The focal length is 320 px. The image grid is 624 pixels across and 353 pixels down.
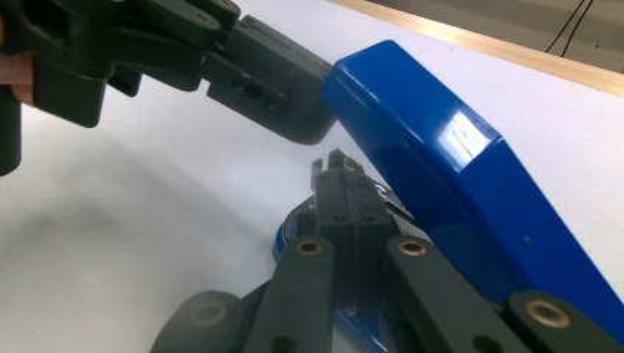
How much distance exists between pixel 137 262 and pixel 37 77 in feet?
0.259

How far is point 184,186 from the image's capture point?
0.167 metres

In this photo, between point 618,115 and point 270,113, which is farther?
point 618,115

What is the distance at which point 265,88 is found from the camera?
9.0 cm

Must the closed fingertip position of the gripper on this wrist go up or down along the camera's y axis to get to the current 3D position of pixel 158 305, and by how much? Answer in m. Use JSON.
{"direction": "down", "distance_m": 0.043}

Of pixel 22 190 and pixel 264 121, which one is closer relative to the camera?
pixel 264 121

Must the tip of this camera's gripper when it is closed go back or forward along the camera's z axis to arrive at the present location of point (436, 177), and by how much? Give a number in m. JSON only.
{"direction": "back", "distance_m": 0.031}

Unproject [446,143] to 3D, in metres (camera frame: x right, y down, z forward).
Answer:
(0.035, -0.008, 0.082)

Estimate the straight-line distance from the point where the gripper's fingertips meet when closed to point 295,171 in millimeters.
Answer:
65

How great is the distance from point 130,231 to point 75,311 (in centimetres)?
3.7

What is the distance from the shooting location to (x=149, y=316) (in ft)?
0.391

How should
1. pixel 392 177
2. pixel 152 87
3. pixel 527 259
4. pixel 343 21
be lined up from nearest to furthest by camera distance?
pixel 527 259
pixel 392 177
pixel 152 87
pixel 343 21

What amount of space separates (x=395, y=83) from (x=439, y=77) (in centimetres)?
18.5

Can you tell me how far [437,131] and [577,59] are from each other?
1385mm

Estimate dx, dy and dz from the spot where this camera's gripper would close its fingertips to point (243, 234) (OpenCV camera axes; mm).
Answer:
(-40, 20, 33)

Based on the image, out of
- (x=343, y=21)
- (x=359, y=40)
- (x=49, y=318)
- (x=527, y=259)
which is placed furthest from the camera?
(x=343, y=21)

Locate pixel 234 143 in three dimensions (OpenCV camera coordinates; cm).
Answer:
(-4.6, -2.0, 19.2)

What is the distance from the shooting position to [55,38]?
0.069m

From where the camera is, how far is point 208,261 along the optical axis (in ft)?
0.445

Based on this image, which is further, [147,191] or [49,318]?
[147,191]

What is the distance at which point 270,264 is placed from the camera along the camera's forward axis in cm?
13.5

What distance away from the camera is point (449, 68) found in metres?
0.256

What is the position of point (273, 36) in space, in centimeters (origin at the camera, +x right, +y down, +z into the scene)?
(-1.1, -4.1, 9.4)

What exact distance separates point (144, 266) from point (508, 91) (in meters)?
0.253

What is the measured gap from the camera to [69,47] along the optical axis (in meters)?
0.069

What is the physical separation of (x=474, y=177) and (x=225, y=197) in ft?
0.384

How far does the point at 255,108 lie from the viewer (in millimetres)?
94
